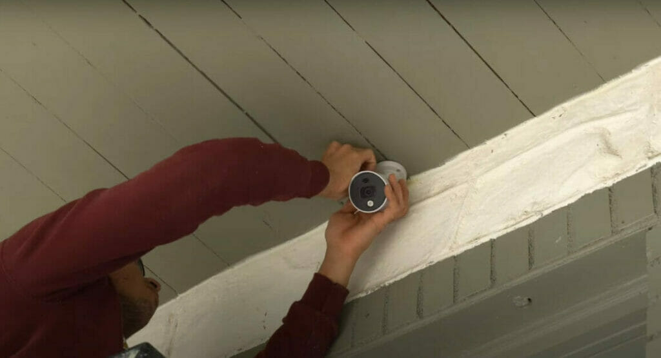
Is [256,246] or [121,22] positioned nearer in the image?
[121,22]

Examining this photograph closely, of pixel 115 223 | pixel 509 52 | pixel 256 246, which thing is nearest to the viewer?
pixel 115 223

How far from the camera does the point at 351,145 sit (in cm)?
187

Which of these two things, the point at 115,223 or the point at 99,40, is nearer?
the point at 115,223

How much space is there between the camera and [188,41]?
1.70m

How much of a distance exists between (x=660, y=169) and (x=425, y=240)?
1.78ft

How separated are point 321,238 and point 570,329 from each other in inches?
29.4

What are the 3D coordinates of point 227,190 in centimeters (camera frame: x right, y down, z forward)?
(-19, 2, 149)

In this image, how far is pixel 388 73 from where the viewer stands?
1711 mm

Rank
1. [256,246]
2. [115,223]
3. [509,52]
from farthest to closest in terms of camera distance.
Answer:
[256,246], [509,52], [115,223]

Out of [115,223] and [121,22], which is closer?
[115,223]

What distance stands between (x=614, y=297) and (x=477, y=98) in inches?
21.1

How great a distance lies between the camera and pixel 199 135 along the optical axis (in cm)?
188

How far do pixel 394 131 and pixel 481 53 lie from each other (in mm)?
290

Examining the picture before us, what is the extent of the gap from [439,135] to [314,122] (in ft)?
0.97

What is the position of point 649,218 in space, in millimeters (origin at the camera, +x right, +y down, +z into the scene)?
(595, 75, 1469)

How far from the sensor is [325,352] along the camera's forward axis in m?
1.83

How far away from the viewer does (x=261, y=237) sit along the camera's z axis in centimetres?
209

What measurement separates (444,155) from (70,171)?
935 millimetres

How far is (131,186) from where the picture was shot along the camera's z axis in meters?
1.44

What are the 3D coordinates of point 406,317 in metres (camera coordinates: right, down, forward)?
(0.17, 0.30, 1.73)

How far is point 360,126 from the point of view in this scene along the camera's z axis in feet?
6.00

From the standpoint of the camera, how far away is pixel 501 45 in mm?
1640
